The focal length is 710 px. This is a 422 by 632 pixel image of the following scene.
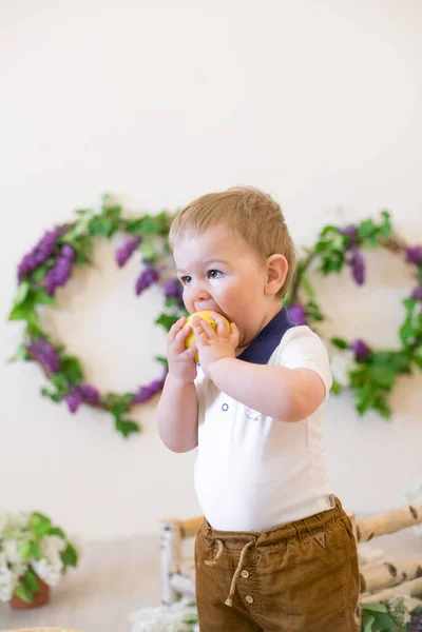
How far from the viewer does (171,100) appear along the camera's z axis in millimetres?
2561

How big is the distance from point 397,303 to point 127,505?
121 centimetres

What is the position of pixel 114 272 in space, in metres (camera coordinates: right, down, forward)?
(-0.35, -0.16, 2.53)

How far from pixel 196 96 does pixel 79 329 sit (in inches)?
37.1

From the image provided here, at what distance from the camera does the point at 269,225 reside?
106 cm

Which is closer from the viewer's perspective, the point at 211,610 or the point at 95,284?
the point at 211,610

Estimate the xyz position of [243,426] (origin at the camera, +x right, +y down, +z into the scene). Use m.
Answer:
(0.05, 0.16, 1.00)

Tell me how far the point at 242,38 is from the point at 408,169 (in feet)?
2.52

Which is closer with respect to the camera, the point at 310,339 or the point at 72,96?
the point at 310,339

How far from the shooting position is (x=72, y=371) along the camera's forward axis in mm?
2486

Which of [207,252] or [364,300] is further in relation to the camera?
[364,300]

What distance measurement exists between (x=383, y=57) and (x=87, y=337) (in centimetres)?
148

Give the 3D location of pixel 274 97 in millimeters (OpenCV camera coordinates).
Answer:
(231, -794, 2561)

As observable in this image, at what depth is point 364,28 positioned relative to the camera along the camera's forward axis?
8.42ft

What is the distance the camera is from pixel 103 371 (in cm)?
253

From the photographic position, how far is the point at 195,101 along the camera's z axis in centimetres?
256

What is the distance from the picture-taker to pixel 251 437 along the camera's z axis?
0.99 m

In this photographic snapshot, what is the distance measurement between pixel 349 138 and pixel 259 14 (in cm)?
56

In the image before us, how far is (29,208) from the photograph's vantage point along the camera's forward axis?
253cm

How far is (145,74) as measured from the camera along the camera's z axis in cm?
256

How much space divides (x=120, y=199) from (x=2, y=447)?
98cm
